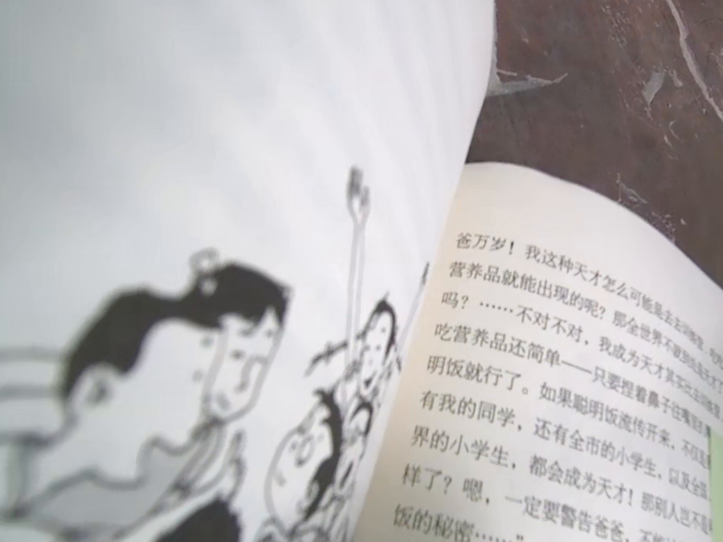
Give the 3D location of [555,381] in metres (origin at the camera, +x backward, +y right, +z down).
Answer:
(-0.122, 0.047, 0.025)

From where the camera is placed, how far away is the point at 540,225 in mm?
136

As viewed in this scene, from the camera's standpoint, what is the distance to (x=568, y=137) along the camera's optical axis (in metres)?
0.212

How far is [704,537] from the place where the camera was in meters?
0.126

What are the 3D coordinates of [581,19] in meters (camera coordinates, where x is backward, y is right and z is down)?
(-0.235, 0.099, -0.105)

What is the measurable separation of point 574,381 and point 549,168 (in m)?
0.101

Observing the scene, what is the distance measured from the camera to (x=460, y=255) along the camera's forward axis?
132 millimetres

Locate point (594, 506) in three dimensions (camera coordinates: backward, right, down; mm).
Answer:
(-114, 53, 51)

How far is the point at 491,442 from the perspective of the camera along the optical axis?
0.115 metres

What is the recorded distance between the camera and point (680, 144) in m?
0.267

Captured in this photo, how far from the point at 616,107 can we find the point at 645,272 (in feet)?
0.414

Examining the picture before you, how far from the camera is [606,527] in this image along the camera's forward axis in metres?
0.114

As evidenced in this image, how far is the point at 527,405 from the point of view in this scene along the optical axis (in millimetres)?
119

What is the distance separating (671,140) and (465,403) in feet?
0.711

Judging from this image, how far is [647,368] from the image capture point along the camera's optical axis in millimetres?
131
